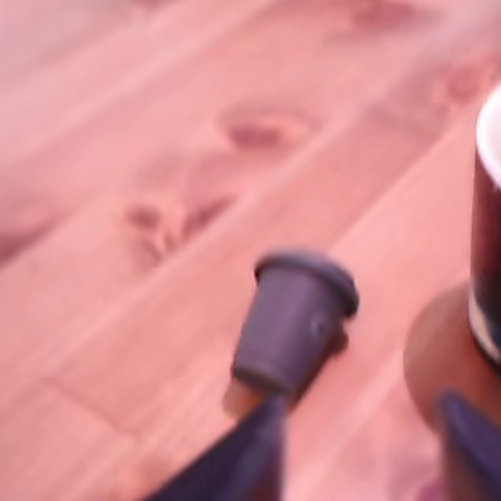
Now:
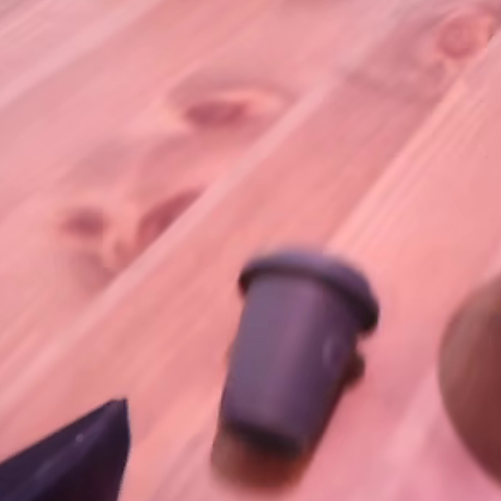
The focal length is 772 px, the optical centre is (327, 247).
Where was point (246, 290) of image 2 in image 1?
[258, 278]
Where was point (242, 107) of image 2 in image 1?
[277, 131]
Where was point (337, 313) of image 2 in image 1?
[325, 300]
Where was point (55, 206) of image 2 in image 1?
[121, 202]
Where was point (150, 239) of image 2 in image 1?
[192, 233]
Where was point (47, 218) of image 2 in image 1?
[113, 211]
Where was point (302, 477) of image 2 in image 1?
[289, 417]
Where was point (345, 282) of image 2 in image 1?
[334, 277]
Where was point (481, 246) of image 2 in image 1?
[454, 257]
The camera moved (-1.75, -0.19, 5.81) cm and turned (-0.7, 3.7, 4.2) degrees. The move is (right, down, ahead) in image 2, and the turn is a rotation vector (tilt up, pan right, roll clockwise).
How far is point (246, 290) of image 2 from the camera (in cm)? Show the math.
Same point in image 1: (258, 278)
Lens distortion: small
With the camera's turn undone = (258, 278) rotated by (0.7, -3.7, -4.2) degrees = (210, 276)
Shift in x = 210 - 246 = -36 px
Pixels from centre = 210 - 327 = -117 px
Depth = (focal length * move right - pixels from centre * move ahead) / shift = (772 * (-1.75) - (-117) * 5.81) / (-36) = (-1351 - (-679.77)) / (-36) = -671.23 / (-36) = 18.6 cm
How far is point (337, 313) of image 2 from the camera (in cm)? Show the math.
Same point in image 1: (325, 300)
Lens distortion: small
With the camera's turn undone = (325, 300) rotated by (0.7, -3.7, -4.2) degrees = (279, 292)
Shift in x = 279 - 337 = -58 px
Pixels from centre = 279 - 327 = -48 px
Depth = (focal length * move right - pixels from centre * move ahead) / shift = (772 * (-1.75) - (-48) * 5.81) / (-58) = (-1351 - (-278.88)) / (-58) = -1072.12 / (-58) = 18.5 cm
